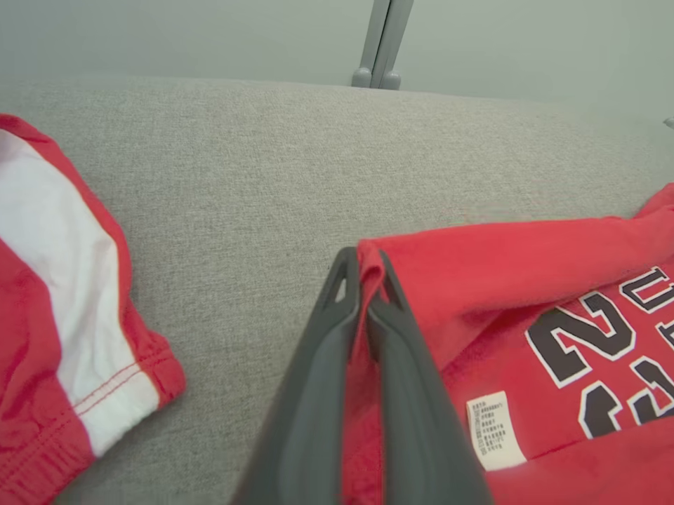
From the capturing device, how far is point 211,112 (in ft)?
0.873

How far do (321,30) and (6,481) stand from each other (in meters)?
0.698

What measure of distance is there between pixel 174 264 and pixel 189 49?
56.3cm

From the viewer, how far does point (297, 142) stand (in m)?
0.257

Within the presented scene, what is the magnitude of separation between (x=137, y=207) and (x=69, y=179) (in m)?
0.038

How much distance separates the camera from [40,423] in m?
0.108

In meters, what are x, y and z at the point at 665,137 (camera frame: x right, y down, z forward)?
(0.484, -0.170, 0.460)

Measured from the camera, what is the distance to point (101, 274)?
0.461 ft

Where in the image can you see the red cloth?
(534, 260)

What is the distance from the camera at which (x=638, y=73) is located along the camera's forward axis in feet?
2.701

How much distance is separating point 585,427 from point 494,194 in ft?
0.542

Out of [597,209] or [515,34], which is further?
[515,34]

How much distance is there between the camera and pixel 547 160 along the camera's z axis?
0.312 m

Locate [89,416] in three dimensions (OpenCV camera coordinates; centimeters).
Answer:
(-8.0, 5.4, 11.3)

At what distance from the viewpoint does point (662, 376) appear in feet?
0.613

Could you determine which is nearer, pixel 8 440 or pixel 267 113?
pixel 8 440

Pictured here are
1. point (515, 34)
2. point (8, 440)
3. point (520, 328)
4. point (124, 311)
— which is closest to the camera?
point (8, 440)

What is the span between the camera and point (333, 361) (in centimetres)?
6.9
